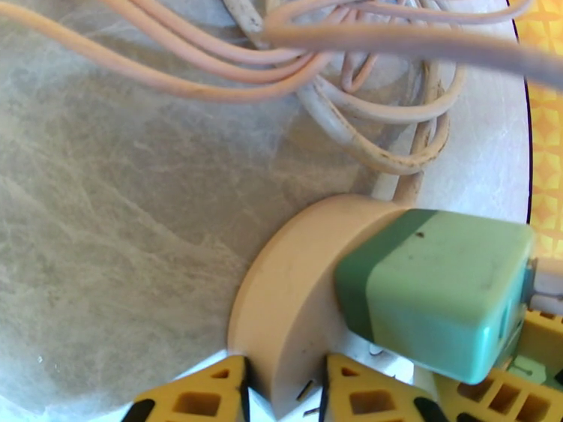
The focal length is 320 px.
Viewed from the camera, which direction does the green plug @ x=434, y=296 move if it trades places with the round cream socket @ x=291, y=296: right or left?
left

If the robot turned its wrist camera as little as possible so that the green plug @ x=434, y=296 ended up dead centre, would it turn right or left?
right

